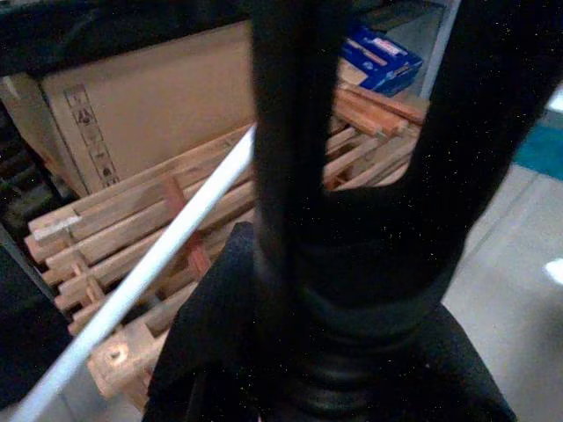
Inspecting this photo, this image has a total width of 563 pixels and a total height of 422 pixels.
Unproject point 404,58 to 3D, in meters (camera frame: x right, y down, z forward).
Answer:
(0.275, -0.349, 0.824)

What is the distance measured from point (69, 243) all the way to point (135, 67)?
0.234 m

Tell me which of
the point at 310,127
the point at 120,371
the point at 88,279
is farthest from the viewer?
the point at 88,279

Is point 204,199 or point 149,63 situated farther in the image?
point 149,63

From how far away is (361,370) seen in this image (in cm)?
6.0

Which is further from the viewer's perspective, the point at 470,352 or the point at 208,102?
the point at 208,102

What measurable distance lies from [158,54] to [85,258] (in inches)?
10.72

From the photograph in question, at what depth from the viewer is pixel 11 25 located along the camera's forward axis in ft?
1.082

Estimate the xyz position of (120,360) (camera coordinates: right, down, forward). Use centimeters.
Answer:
(-14.7, 13.5, 31.8)

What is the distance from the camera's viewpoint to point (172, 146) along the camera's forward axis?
563 millimetres

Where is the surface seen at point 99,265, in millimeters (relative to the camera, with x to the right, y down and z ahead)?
(-208, 62, 400)

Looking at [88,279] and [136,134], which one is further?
[136,134]

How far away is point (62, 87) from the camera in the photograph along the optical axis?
0.403 metres

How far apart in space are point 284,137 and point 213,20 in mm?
507

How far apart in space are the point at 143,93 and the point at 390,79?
0.545 meters

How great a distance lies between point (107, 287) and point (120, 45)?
279 millimetres

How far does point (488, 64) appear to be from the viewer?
42 mm

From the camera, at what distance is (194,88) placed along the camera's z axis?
1.755 feet

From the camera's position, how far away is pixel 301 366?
6.1 cm

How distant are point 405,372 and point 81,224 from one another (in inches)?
18.43

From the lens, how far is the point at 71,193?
48.1 centimetres

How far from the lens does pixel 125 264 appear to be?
1.313 ft

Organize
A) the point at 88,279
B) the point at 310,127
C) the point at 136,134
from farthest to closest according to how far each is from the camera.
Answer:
the point at 136,134, the point at 88,279, the point at 310,127
